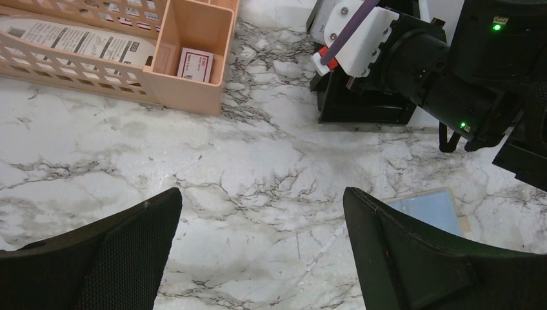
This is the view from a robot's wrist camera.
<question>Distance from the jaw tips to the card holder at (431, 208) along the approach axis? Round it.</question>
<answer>4 inches.</answer>
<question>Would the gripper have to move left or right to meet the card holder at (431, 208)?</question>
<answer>Right.</answer>
